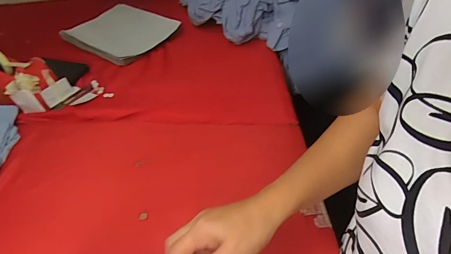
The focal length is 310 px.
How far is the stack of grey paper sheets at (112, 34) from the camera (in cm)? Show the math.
Opposite edges: (59, 33), (181, 23)
Real size: about 33.2 cm
Apparent size = sqrt((181 - 59)^2 + (33 - 23)^2) = 122 px
Distance = focal length * real size / apparent size = 310 * 33.2 / 122 = 84.4 cm
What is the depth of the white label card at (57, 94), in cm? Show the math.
Opposite edges: (47, 106), (76, 86)
Real size: about 7.4 cm
Apparent size = sqrt((76 - 47)^2 + (106 - 86)^2) = 35 px
Distance = focal length * real size / apparent size = 310 * 7.4 / 35 = 65.5 cm
